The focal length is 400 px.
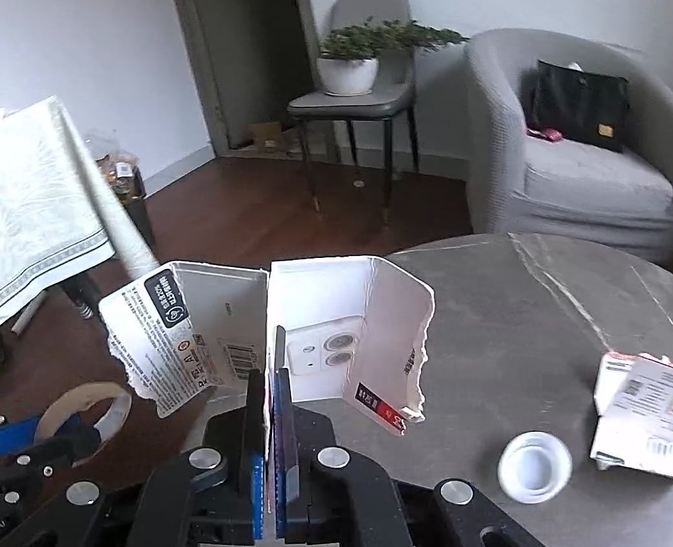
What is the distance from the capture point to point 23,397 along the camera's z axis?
858 mm

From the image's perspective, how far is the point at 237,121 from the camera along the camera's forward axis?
229.6 cm

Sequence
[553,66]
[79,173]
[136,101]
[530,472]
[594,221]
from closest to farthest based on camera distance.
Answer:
[530,472] → [79,173] → [594,221] → [553,66] → [136,101]

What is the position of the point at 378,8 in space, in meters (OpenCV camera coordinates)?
(0.208, -1.025, 1.304)

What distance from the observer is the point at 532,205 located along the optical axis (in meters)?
0.887

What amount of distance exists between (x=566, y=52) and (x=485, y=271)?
1.182 meters

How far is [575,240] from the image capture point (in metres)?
0.343

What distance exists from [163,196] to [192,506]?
211.0cm

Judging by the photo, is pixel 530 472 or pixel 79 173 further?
pixel 79 173

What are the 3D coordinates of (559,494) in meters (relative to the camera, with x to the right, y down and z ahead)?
(0.126, 0.115, 0.165)

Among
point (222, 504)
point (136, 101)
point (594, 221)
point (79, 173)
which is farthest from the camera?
point (136, 101)

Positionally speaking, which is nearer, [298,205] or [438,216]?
[438,216]

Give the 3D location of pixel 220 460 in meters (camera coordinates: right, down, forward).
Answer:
(-0.023, 0.040, 0.075)

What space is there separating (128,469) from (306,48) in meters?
2.663

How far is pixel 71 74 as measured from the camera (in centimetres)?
138.9

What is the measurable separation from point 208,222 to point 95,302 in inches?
38.01

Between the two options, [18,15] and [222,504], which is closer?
[222,504]

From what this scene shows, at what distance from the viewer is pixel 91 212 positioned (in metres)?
0.534

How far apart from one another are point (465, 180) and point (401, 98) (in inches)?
21.66

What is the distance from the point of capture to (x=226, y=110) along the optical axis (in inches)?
87.35

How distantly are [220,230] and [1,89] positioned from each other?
3.966ft

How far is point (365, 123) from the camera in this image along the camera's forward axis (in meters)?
1.709

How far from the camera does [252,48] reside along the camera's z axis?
216.6cm
